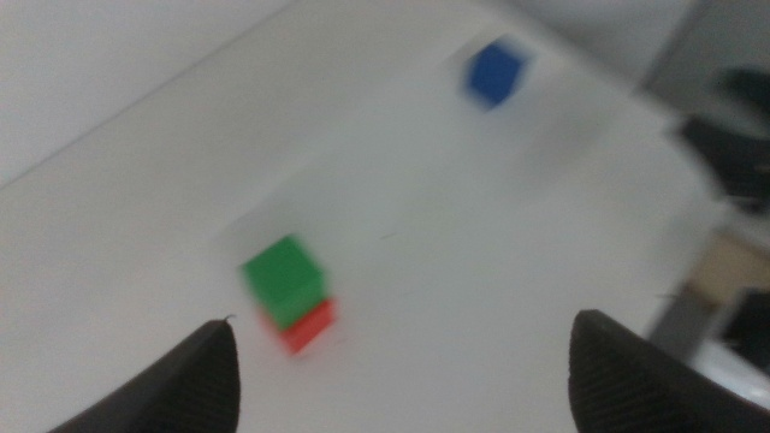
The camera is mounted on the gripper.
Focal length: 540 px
- lateral correction for the green cube @ (285, 279): left
- gripper lateral delta to the red cube @ (311, 325): 7cm left
- the red cube @ (311, 325) offset from fingertips along pointing direction: 31cm
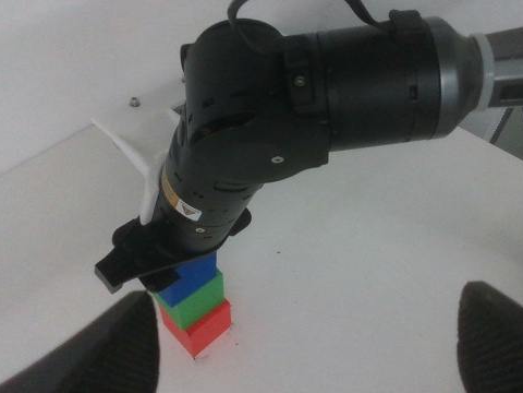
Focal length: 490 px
- lateral correction for the red cube @ (201, 329): left
- the red cube @ (201, 329) offset from fingertips along pointing direction: 29cm
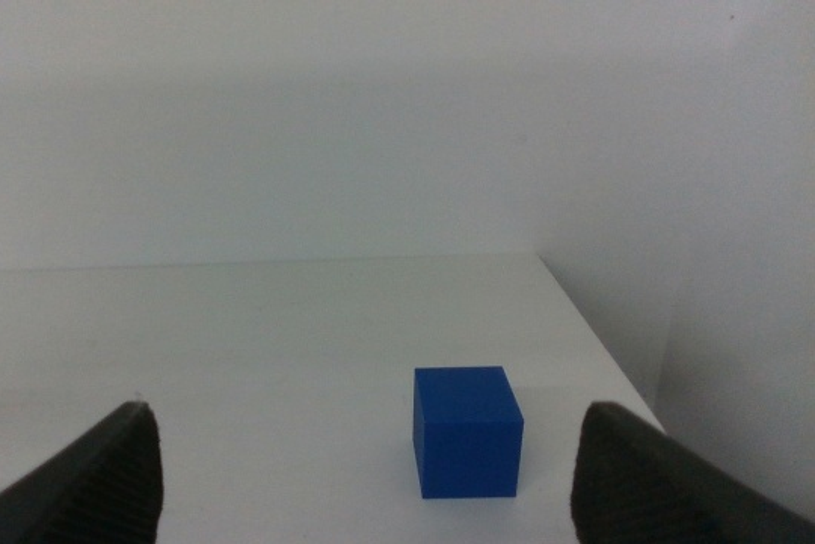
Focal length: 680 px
- lateral correction for the blue cube @ (467, 431): right
- the blue cube @ (467, 431) offset from fingertips along pointing direction: 19cm
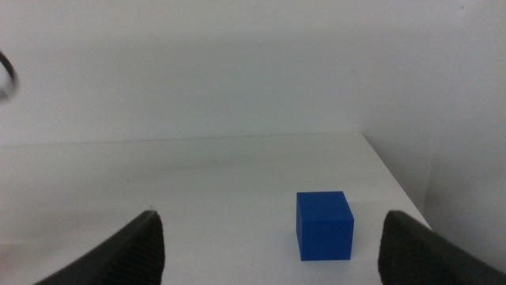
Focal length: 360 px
- lateral correction for the blue cube @ (324, 226): right
- the blue cube @ (324, 226) offset from fingertips along pointing direction: 19cm
